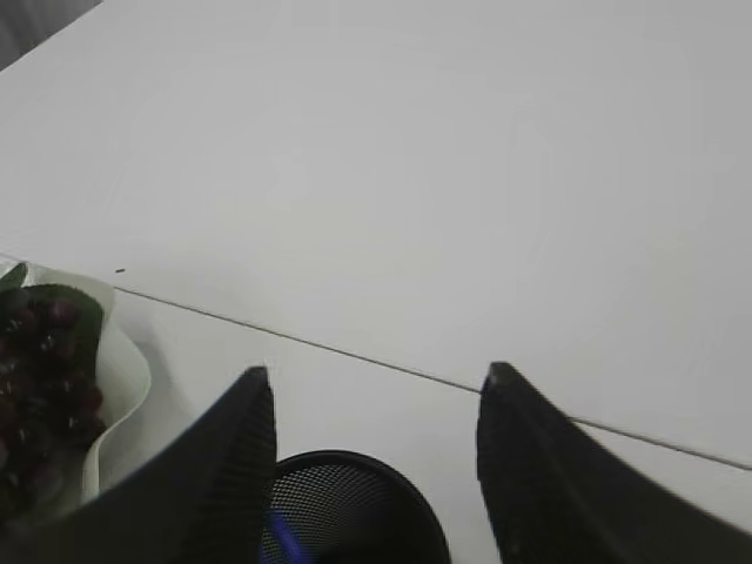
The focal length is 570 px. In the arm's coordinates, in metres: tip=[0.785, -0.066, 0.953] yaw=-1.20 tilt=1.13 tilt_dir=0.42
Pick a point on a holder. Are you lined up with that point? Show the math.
Holder: pixel (353, 510)
Where the gripper would land if lowered vertically: (397, 515)
Offset right in the image ≈ -0.016 m
Offset up in the image ≈ 0.006 m
Image right, in the arm's axes = (cos(yaw), sin(yaw)) = (cos(-1.20), sin(-1.20)) = (0.362, -0.932)
Image up, in the arm's axes = (-sin(yaw), cos(yaw)) = (0.932, 0.362)
Move = offset right × image right + offset up × image up = -0.016 × (0.362, -0.932) + 0.006 × (0.932, 0.362) = (0.000, 0.017) m
Goal = tip + move = (0.785, -0.066) + (0.000, 0.017) = (0.785, -0.049) m
Length of the move = √(0.000² + 0.017²) = 0.017 m
Lined up (within 0.02 m)? 0.017 < 0.02, so yes
